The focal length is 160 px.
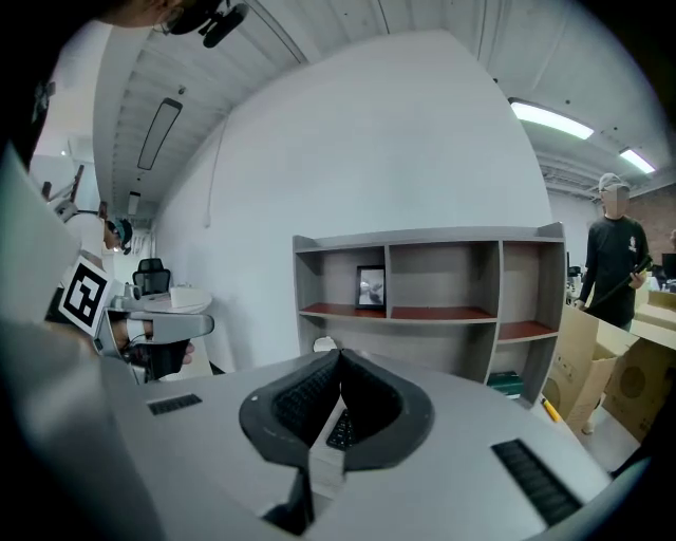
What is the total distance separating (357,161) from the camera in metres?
0.577

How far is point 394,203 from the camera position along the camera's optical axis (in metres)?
0.533

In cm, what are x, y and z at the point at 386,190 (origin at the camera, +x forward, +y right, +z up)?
(54.2, 17.0, 29.1)

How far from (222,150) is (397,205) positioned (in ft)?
5.077

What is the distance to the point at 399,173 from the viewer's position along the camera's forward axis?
51.9 centimetres

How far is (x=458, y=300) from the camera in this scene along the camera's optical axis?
17.97 inches

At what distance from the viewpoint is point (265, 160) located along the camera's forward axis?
2.564 feet

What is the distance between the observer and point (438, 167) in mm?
465

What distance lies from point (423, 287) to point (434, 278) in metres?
0.050

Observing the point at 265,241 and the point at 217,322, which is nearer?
the point at 265,241

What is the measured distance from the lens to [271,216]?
759 millimetres

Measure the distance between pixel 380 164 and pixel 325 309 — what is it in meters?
0.588

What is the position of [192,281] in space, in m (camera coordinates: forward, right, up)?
(1.211, -1.416, -0.116)

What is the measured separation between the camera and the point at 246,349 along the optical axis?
35.52 inches

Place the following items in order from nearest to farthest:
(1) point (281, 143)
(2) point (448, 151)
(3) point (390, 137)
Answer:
(2) point (448, 151)
(3) point (390, 137)
(1) point (281, 143)

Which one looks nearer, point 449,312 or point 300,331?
point 449,312

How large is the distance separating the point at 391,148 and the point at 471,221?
406mm

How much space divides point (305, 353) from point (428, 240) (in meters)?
0.574

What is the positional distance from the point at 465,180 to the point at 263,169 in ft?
3.247

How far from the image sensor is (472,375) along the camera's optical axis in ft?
1.393

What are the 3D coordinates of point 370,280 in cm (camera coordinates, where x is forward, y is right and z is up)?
(54.8, 10.5, -3.8)

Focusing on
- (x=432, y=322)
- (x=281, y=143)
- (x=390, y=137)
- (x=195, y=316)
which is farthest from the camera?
(x=281, y=143)

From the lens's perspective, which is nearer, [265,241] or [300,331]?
[300,331]
